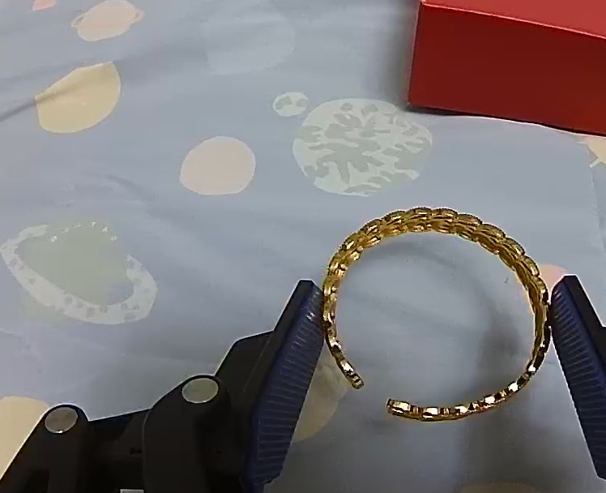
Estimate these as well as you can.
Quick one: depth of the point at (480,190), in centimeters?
That's 16.9 cm.
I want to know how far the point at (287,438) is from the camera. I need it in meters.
Somewhere near 0.096 m.
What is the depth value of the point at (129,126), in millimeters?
Somewhere near 200 mm.
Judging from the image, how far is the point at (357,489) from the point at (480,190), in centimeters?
~10.9 cm
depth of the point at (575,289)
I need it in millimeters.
Estimated at 105 mm.
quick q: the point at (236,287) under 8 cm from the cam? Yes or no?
no
